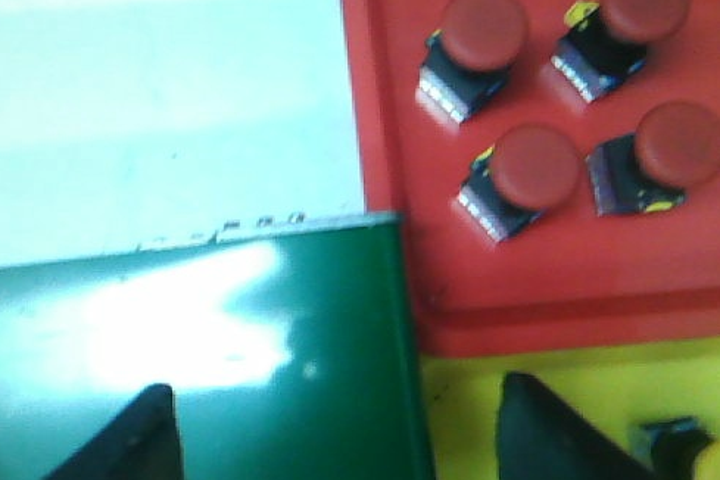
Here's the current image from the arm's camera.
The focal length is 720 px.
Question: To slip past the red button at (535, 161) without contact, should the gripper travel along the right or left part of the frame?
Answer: left

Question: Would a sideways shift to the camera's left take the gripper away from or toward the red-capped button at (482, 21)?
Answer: away from

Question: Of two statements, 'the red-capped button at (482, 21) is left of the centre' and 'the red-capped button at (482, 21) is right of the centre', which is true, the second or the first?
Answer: the second

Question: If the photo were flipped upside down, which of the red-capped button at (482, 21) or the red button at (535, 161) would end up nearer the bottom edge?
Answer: the red-capped button

